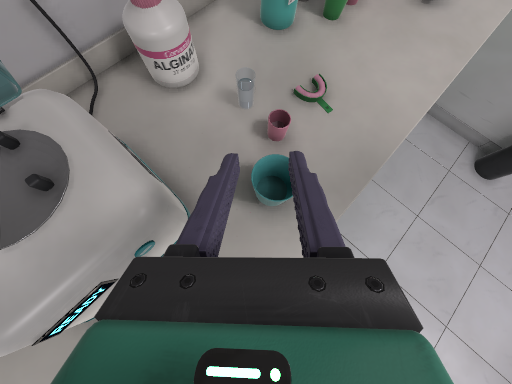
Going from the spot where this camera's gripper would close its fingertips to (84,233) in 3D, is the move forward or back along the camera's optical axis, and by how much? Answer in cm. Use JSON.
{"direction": "forward", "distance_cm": 3.9}

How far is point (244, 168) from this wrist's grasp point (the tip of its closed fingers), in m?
0.239

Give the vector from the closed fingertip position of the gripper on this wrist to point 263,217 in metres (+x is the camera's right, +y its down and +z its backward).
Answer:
(0.008, 0.073, -0.209)

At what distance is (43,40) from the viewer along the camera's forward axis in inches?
14.29

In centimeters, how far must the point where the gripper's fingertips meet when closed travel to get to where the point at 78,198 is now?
20.6

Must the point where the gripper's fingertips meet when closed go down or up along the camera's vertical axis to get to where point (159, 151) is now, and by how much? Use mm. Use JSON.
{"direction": "up", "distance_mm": 57}

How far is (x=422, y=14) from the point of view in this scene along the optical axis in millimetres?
553

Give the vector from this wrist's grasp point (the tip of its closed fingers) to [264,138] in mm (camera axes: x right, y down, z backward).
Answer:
(12, -88, -258)

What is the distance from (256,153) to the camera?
41.3cm

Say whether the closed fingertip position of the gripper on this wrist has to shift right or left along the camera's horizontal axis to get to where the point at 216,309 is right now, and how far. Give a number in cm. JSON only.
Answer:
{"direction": "left", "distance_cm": 1.7}

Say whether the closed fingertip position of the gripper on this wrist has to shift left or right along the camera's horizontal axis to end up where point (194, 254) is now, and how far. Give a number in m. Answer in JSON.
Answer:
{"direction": "left", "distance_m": 0.030}

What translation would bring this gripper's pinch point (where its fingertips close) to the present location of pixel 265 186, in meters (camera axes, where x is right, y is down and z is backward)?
(0.012, 0.015, -0.225)

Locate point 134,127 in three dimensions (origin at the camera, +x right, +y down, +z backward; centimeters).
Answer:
(-25.6, -13.6, -42.1)

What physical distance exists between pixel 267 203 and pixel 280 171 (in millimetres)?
69

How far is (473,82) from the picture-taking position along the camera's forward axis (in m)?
1.242

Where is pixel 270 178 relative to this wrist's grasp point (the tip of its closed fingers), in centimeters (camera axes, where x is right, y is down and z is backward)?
(2.2, -0.1, -23.0)

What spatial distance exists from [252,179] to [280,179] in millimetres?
94

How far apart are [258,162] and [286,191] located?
0.094m

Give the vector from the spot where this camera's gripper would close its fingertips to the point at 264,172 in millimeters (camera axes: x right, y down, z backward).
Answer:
(10, -12, -212)

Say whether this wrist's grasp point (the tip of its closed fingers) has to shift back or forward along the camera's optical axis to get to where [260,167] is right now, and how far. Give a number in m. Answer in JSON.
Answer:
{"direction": "forward", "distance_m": 0.185}
